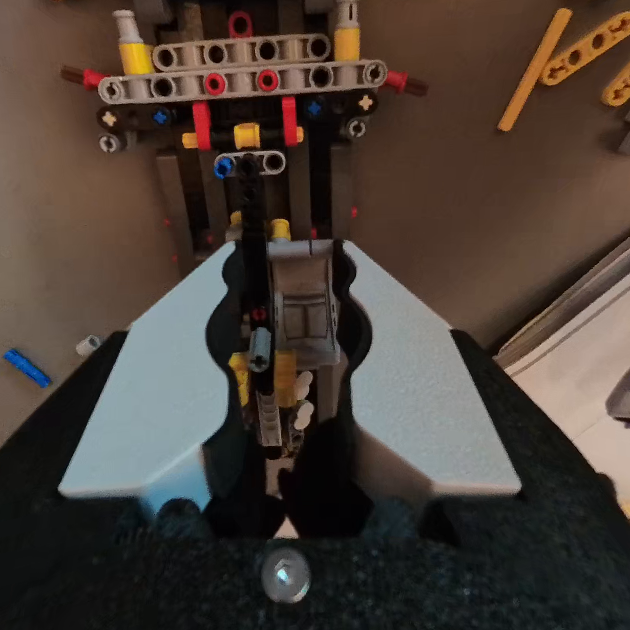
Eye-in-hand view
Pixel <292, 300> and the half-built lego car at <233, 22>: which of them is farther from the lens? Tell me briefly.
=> Pixel <292, 300>, it's more distant.
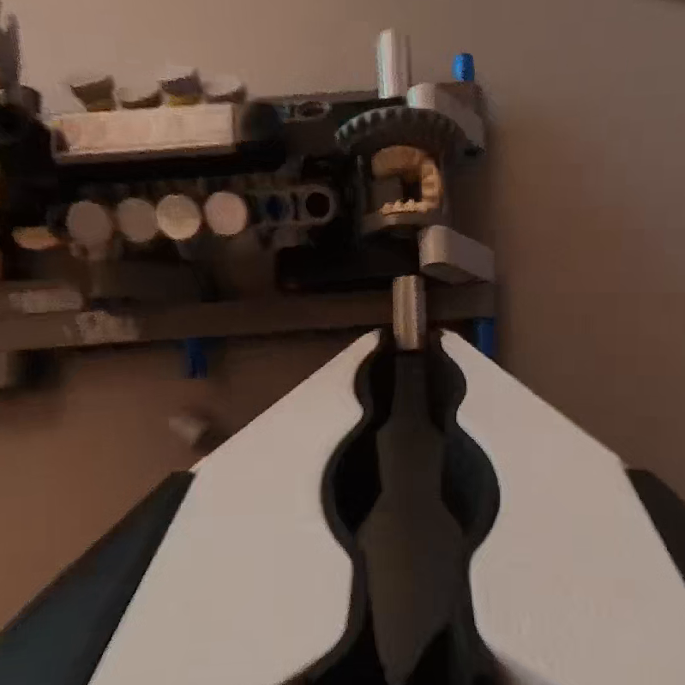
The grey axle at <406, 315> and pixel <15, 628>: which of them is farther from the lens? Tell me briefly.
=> The grey axle at <406, 315>, it's more distant.
